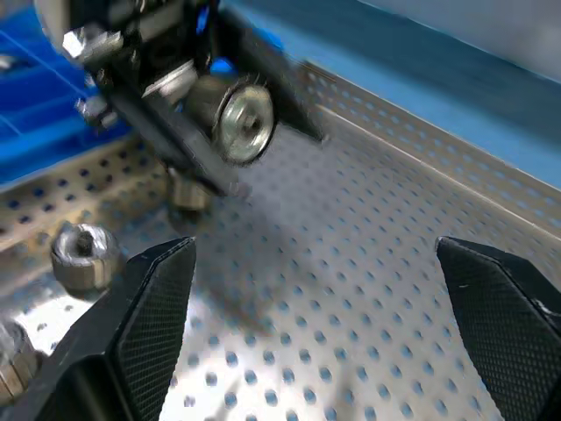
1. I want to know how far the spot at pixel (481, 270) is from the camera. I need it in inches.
Roughly 3.2 inches from the viewpoint.
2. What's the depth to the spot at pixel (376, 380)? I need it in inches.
The depth is 8.0 inches.
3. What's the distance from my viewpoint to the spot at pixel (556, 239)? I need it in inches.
Around 12.2 inches.
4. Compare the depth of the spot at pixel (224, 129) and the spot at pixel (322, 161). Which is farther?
the spot at pixel (322, 161)
